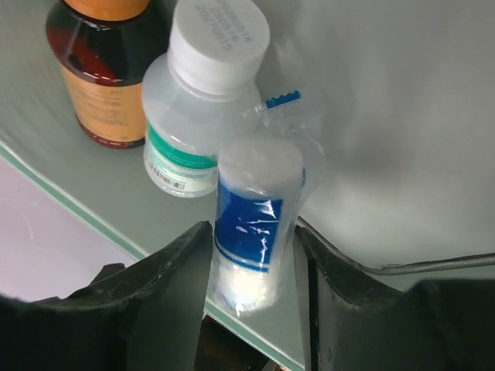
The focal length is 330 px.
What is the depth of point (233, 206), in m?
0.121
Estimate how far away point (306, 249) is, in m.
0.104
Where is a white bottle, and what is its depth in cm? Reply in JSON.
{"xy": [200, 92], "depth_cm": 10.4}
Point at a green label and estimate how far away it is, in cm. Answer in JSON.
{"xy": [186, 160], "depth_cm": 13.2}
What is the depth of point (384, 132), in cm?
12.3
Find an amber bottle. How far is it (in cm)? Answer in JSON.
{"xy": [107, 34], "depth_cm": 11.4}
